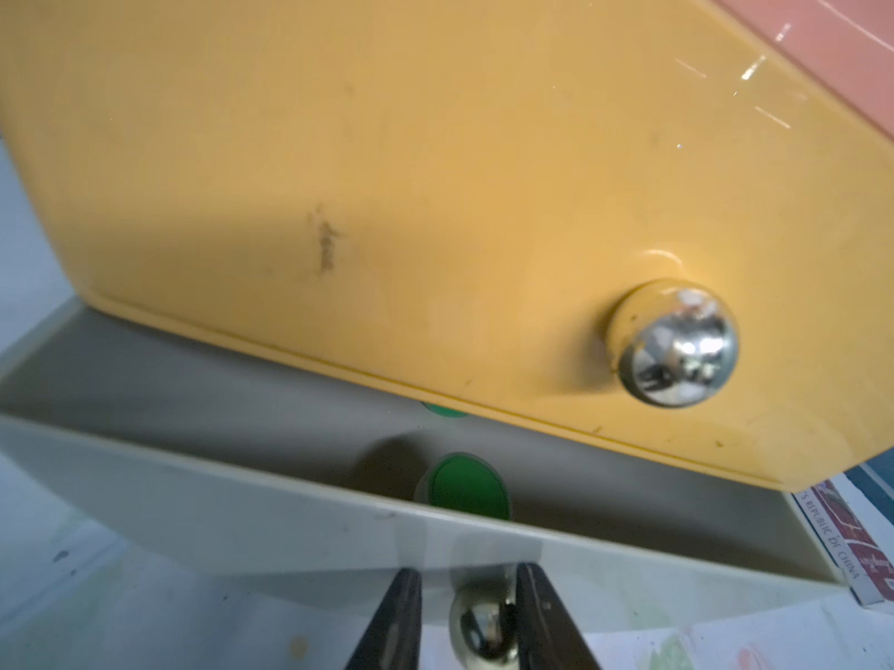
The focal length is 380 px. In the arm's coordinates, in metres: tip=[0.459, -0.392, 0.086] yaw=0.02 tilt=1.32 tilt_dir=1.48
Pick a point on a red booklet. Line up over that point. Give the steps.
Red booklet: at (856, 545)
Going straight down, the gripper lands at: (469, 571)
Offset right in the picture ~ 0.354 m
Offset up in the picture ~ 0.088 m
Picture right, in the arm's axes = (cos(yaw), sin(yaw)) = (cos(0.02), sin(0.02)) = (1.000, 0.020)
Picture up, in the arm's axes = (-sin(yaw), cos(yaw)) = (-0.020, 1.000)
Move = offset right * picture right + offset up * picture up = 0.354 * (1.000, 0.020) + 0.088 * (-0.020, 1.000) = (0.352, 0.095) m
Target = tip + move = (0.459, -0.392) + (0.352, 0.095) = (0.811, -0.297) m
Distance to move = sqrt(0.352**2 + 0.095**2) = 0.365 m
Already lined up (within 0.02 m)? 0.365 >= 0.02, so no
